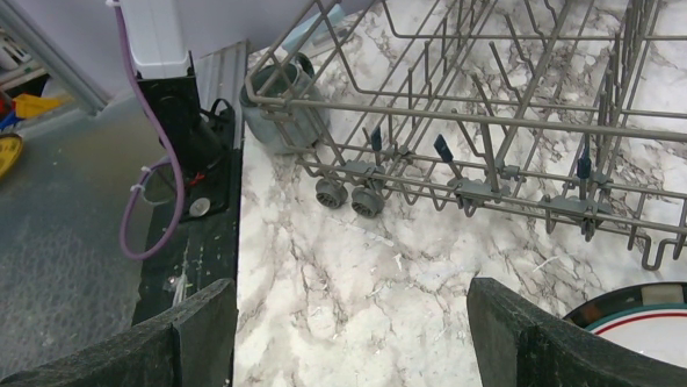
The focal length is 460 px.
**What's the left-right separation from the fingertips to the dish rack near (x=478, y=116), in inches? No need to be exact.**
right: 3in

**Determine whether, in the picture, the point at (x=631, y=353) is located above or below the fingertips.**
below

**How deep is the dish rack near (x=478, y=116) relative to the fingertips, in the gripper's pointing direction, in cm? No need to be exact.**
about 15cm

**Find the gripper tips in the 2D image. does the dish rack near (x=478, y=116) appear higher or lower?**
higher

